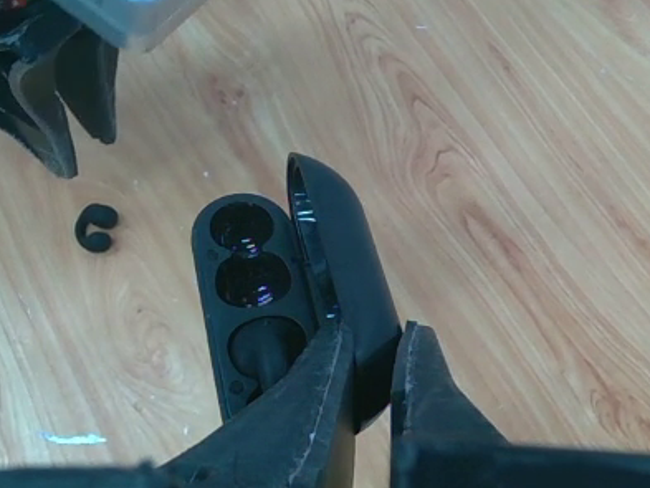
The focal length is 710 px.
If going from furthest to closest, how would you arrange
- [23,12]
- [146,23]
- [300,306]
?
[23,12]
[146,23]
[300,306]

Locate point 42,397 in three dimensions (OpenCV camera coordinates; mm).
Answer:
(-143, 79, 375)

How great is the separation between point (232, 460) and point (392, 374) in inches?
1.45

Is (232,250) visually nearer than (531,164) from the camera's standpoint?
Yes

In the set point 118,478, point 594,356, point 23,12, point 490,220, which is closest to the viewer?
point 118,478

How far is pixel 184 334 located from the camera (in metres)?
0.39

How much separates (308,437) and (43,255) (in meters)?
0.35

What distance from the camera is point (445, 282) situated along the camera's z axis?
40.4 centimetres

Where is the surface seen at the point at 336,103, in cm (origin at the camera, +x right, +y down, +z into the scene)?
(0.8, -8.8, 44.8)

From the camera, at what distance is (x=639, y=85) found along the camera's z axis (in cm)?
46.0

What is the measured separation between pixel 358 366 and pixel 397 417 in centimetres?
2.1

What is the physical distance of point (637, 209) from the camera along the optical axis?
425mm

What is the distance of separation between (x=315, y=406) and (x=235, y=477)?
25 millimetres

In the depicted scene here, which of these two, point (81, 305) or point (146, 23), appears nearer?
point (146, 23)

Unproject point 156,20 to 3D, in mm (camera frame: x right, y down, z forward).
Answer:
(-44, -59, 194)

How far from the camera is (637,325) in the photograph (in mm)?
396

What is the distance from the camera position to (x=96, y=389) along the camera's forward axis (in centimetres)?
37.8

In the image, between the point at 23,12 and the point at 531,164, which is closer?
the point at 23,12

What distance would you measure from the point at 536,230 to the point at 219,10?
9.78 inches

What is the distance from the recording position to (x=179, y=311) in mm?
394

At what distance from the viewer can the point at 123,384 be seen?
1.243 ft

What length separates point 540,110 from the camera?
451 millimetres

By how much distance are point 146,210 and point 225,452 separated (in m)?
0.35
